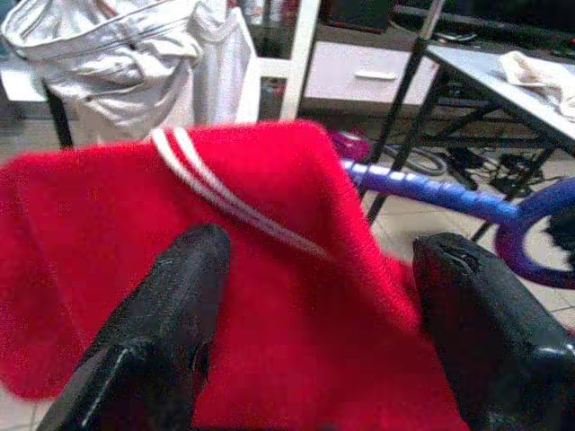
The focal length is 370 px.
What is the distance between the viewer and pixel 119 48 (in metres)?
0.461

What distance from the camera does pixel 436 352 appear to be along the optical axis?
82 millimetres

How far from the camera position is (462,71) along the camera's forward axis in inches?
30.18

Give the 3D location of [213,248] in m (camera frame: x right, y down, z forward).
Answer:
(-0.019, 0.008, 0.088)

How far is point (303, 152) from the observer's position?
89 mm

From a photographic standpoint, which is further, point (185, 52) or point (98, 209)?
point (185, 52)

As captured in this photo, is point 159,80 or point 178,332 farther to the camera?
point 159,80

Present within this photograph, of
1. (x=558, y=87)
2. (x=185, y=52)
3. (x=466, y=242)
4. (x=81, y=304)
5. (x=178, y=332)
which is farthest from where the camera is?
(x=558, y=87)

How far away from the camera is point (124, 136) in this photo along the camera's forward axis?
57.8cm

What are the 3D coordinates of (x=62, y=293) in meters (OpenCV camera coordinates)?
(-0.071, 0.024, 0.112)

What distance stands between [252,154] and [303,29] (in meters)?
1.126

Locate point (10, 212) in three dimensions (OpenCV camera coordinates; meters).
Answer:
(-0.082, -0.001, 0.106)

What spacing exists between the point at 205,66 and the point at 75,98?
0.616 feet

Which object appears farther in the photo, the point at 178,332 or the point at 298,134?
the point at 298,134

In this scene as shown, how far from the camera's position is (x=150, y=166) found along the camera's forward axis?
0.099m

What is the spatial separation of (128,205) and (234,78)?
0.483 m

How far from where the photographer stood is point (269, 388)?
122 millimetres

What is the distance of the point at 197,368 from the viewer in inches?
2.66

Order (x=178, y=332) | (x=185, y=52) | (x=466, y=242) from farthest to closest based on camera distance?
(x=185, y=52)
(x=466, y=242)
(x=178, y=332)

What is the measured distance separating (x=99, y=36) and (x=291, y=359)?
1.579ft

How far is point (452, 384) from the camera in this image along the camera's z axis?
7.3 cm

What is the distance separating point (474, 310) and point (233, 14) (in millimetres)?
547

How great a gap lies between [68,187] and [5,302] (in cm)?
4.5
